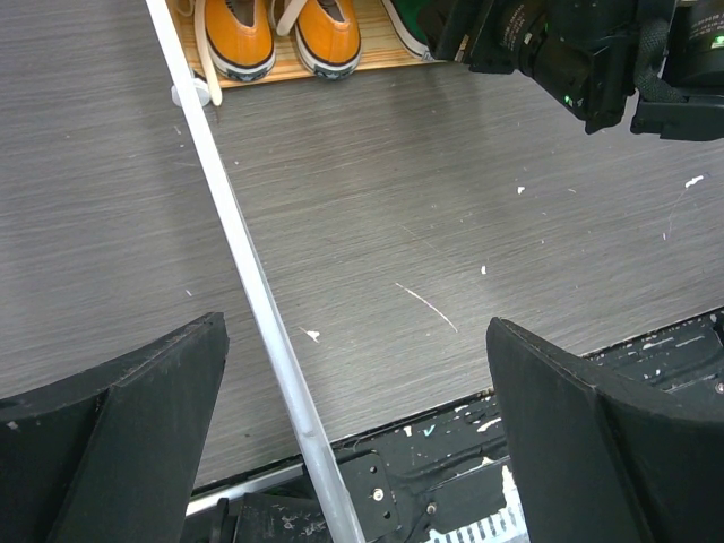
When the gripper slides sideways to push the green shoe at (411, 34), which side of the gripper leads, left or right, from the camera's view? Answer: Right
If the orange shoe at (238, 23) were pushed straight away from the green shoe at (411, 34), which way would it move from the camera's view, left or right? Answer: Left
